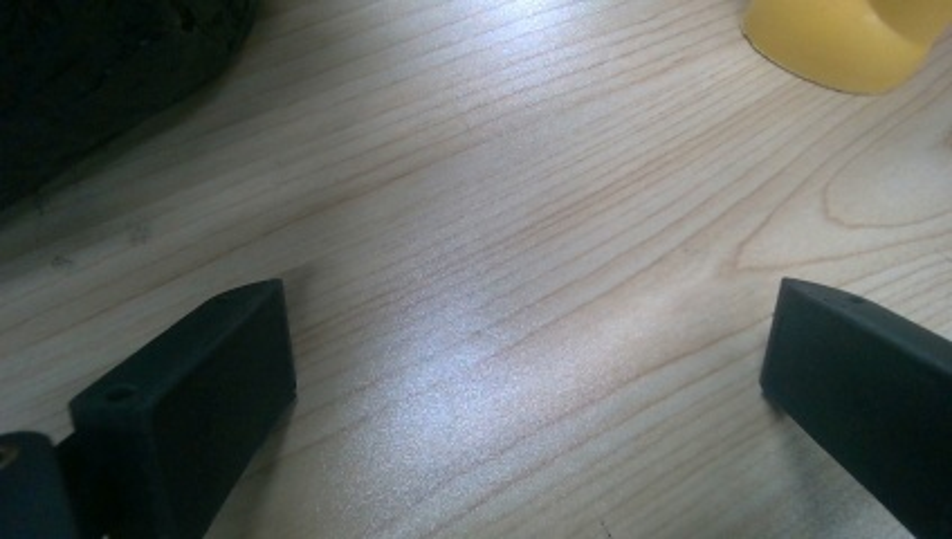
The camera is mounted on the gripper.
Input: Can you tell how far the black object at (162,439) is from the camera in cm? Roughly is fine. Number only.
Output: 6
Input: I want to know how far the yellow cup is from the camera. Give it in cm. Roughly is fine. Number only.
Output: 13
